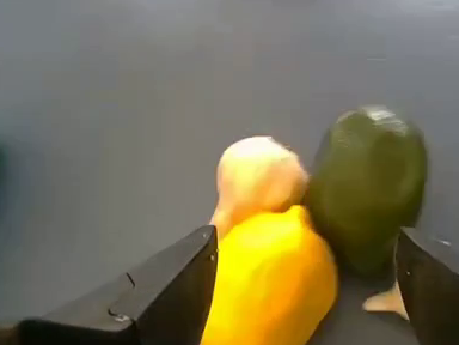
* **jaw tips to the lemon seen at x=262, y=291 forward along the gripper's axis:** 15 millimeters
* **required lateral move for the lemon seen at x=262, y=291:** left
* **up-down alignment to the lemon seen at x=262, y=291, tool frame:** down: 28 millimeters
